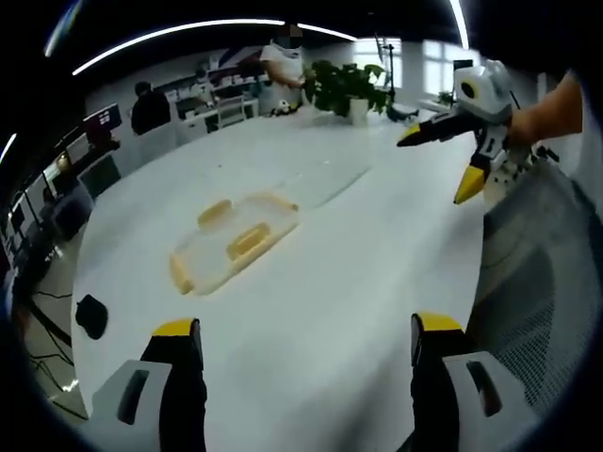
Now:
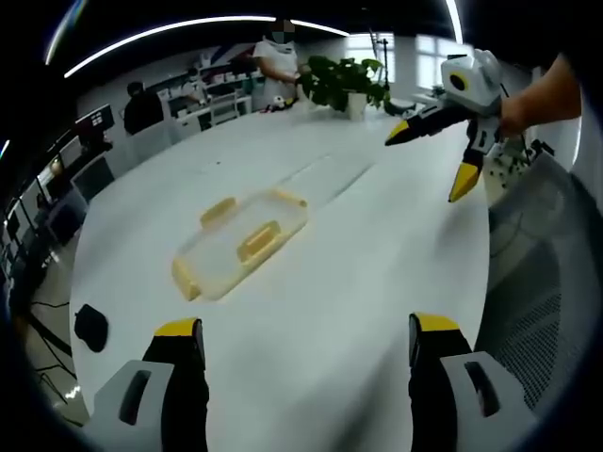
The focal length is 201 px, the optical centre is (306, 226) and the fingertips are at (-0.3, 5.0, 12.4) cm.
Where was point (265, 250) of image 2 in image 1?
[254, 250]
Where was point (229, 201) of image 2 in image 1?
[225, 203]
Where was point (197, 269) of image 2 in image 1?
[191, 266]
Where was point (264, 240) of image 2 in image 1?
[253, 241]
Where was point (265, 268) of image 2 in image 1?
[254, 267]
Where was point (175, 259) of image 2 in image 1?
[172, 256]
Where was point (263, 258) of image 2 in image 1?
[252, 257]
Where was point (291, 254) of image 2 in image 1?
[279, 255]
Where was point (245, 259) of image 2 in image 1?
[235, 258]
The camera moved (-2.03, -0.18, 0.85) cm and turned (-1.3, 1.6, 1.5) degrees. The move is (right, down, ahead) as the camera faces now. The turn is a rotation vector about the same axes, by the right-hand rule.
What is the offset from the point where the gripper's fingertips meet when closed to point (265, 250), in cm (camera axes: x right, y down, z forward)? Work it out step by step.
Same point in image 1: (254, 250)
Lens distortion: small
Without the rotation = (254, 250) rotated by (1.3, -1.6, -1.5) degrees = (249, 247)
Parallax in x = 249 - 265 = -16 px
Pixels from centre = 249 - 306 = -57 px
Depth = (focal length × move right - pixels from centre × move ahead) / parallax = (201 × (-2.03) - (-57) × 0.85) / (-16) = (-408.03 - (-48.45)) / (-16) = -359.58 / (-16) = 22.5 cm
Right of the camera = (x - centre x) × depth / focal length = (265 - 306) × 22.5 / 201 = -4.6 cm
Down from the camera = (y - centre y) × depth / focal length = (250 - 226) × 22.5 / 201 = 2.7 cm
From the fingertips = (right, down, depth) - fingertips = (-4.6, 2.7, 22.5) - (-0.3, 5.0, 12.4) = (-4.3, -2.3, 10.1) cm
Between the fingers? no
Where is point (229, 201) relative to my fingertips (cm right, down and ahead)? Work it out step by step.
Same point in image 1: (225, 203)
Lens distortion: too large to triangulate
Depth ≈ 26.8 cm
Right of the camera ≈ -10.9 cm
Down from the camera ≈ -3.5 cm
From the fingertips = (right, down, depth) - fingertips = (-10.9, -3.5, 26.8) - (-0.3, 5.0, 12.4) = (-10.6, -8.5, 14.4) cm
Between the fingers? no
